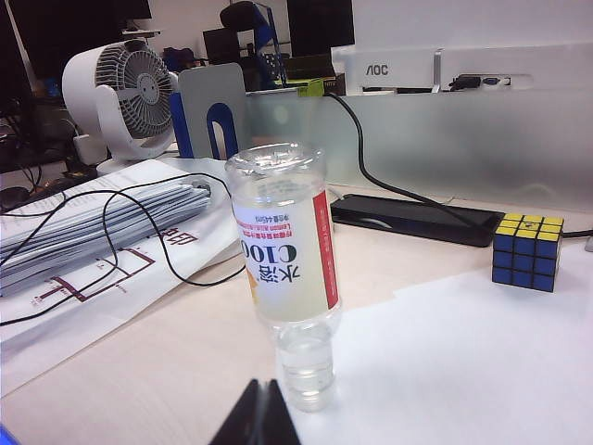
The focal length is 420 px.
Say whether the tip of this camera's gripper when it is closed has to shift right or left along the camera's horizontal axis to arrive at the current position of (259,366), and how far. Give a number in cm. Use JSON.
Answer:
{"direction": "left", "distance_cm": 2.9}

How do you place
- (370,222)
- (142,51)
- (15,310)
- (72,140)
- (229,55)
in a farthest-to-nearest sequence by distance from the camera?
(229,55) → (72,140) → (142,51) → (370,222) → (15,310)

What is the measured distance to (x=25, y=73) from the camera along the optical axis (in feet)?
3.643

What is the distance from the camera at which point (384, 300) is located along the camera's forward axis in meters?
0.446

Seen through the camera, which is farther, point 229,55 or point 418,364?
point 229,55

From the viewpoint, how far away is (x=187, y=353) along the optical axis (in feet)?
1.344

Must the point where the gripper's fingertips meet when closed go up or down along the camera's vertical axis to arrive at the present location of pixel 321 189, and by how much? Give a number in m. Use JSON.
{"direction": "up", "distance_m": 0.057}

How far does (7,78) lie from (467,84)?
1110 millimetres

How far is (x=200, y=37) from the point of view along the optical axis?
13.108ft

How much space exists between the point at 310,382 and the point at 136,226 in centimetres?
37.7

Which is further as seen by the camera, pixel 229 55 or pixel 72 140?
pixel 229 55

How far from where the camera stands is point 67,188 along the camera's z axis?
2.994ft

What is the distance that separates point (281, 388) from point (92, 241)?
347 mm

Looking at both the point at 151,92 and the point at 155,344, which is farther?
the point at 151,92

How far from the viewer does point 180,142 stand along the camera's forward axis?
784 millimetres

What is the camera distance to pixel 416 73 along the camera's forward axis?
829mm

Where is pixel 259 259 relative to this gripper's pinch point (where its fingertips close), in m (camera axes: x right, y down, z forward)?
(-0.018, -0.013, 0.172)

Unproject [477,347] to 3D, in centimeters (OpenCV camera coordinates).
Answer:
(15.3, 10.9, 36.8)

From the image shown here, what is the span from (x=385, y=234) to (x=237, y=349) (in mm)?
278

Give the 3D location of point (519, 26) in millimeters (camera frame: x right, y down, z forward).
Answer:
(342, -306, 665)

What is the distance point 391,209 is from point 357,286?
197 millimetres

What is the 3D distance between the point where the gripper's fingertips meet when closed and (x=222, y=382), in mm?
297

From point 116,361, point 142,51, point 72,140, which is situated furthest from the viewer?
point 72,140

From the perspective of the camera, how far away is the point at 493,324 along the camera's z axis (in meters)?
0.391

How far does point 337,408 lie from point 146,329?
0.765 feet

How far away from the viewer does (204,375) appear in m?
0.380

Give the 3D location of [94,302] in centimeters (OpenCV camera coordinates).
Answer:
(-23.3, 9.1, 47.4)
